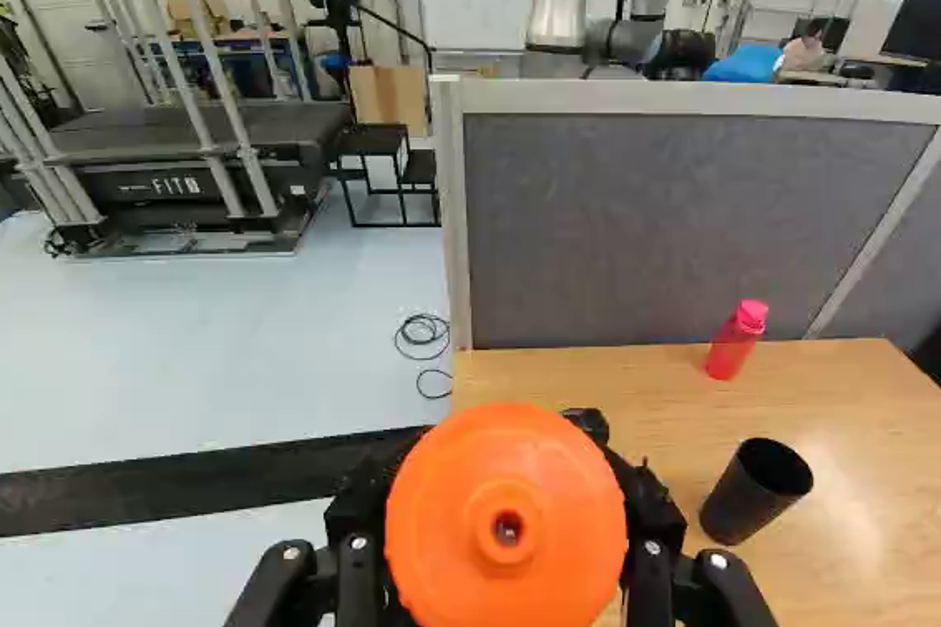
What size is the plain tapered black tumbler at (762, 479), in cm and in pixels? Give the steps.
Physical size ≈ 17.0 cm
Edge pixels: (708, 534), (793, 449)
Apparent size = √((793 - 708)² + (534 - 449)²) = 120 px
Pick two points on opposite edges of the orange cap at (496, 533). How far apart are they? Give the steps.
Physical size ≈ 6.7 cm
Edge pixels: (385, 533), (624, 533)
Apparent size = 624 - 385 = 239 px
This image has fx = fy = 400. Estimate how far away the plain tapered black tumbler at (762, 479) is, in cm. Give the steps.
Distance = focal length · physical size / apparent size = 400 · 17.0 / 120 = 56.7 cm
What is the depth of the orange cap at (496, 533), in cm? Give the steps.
Distance = focal length · physical size / apparent size = 400 · 6.7 / 239 = 11.2 cm
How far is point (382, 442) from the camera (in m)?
1.49
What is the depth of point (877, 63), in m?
4.54
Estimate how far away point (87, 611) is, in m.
1.08
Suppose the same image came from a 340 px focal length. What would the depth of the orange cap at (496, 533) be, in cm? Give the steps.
Distance = focal length · physical size / apparent size = 340 · 6.7 / 239 = 9.5 cm
